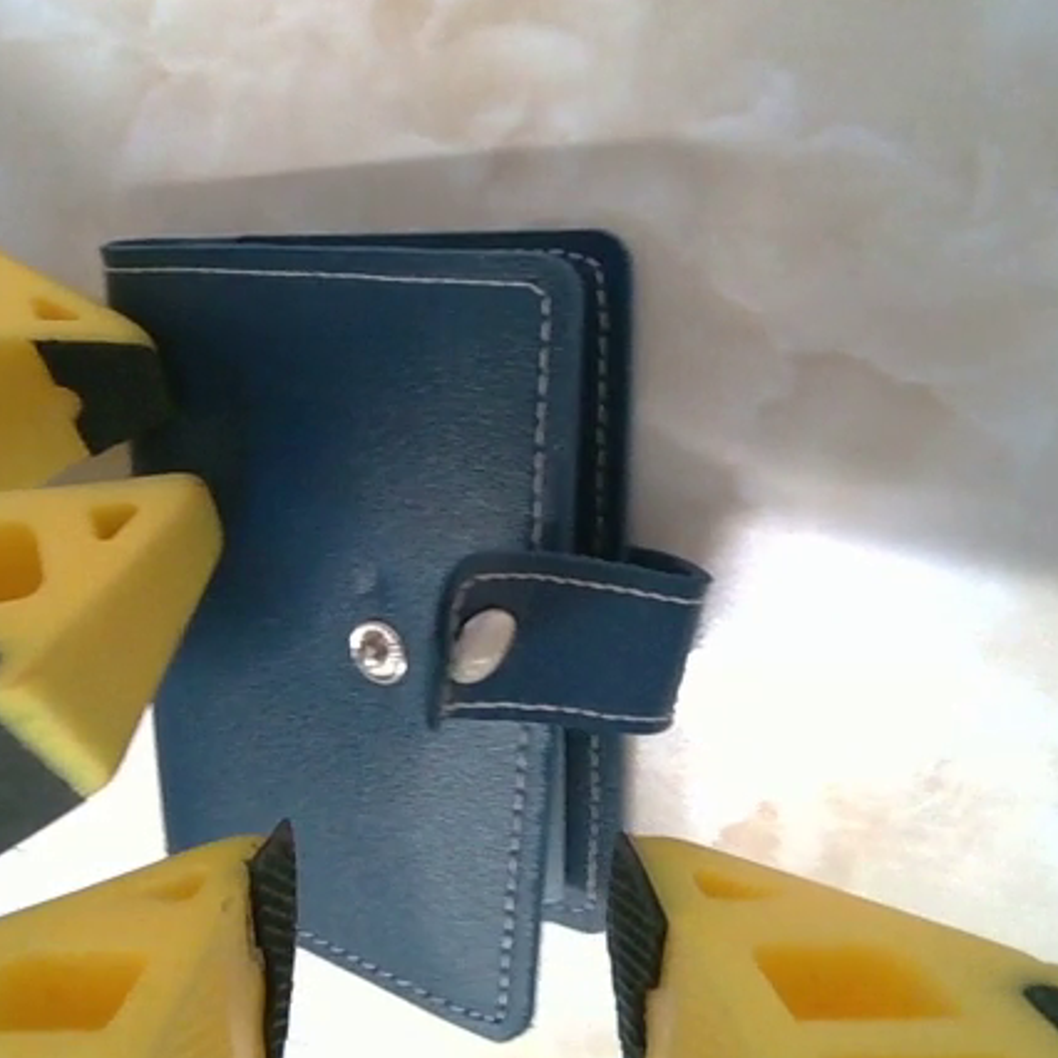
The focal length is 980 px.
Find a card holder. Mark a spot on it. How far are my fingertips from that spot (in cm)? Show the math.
Where the fingertips would meet: pixel (451, 883), depth ≈ 9.3 cm
Card holder: pixel (403, 403), depth ≈ 12.2 cm
Ahead = object depth - fingertip depth = 12.2 - 9.3 = 2.9 cm
Right of the fingertips ≈ -0.6 cm
Down from the fingertips ≈ -4.9 cm
Straight-line distance = √(ahead² + right² + down²) = √(2.9² + (-0.6)² + (-4.9)²) = 5.7 cm
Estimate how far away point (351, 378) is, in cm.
12.5
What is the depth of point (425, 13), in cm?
12.3
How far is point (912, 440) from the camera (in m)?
0.118
